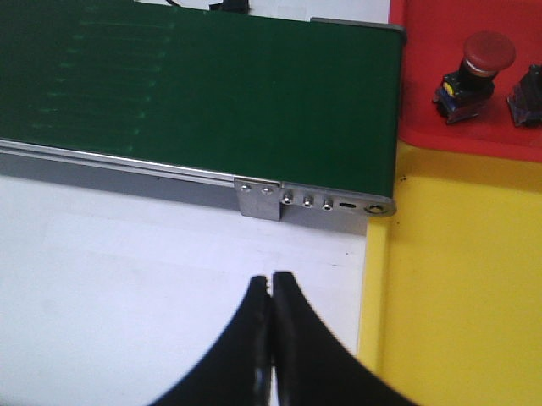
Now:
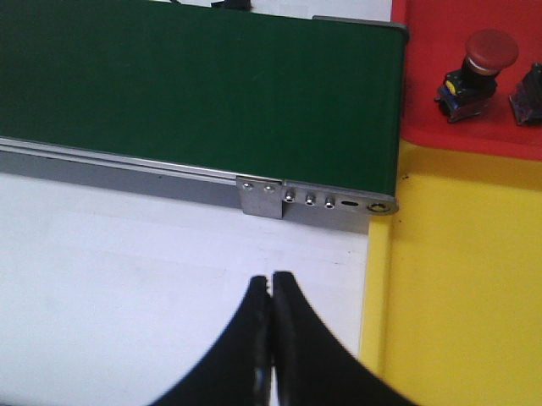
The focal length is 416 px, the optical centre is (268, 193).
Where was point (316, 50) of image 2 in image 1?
[314, 52]
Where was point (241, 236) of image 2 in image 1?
[239, 238]
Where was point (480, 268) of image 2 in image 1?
[478, 269]
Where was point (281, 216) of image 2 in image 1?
[279, 218]
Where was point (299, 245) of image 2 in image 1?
[297, 247]
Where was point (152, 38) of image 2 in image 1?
[149, 40]
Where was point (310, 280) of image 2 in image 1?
[308, 282]
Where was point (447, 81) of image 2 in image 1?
[445, 83]
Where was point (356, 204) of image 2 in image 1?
[354, 206]
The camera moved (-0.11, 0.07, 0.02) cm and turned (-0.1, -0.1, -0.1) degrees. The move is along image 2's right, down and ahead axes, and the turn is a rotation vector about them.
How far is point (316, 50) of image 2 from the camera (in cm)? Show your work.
Match in image 1: (314, 52)
Lens distortion: small
Corrected for the turn = (314, 52) rotated by (0.1, 0.1, 0.1) degrees = (315, 51)
Shift in x = 315 - 316 = -1 px, too small to triangulate
Depth ≈ 33.0 cm
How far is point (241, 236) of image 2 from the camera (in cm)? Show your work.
Match in image 1: (239, 238)
Lens distortion: small
Corrected for the turn = (239, 238) rotated by (0.1, 0.1, 0.1) degrees = (240, 237)
Shift in x = 240 - 241 = -1 px, too small to triangulate
Depth ≈ 34.4 cm
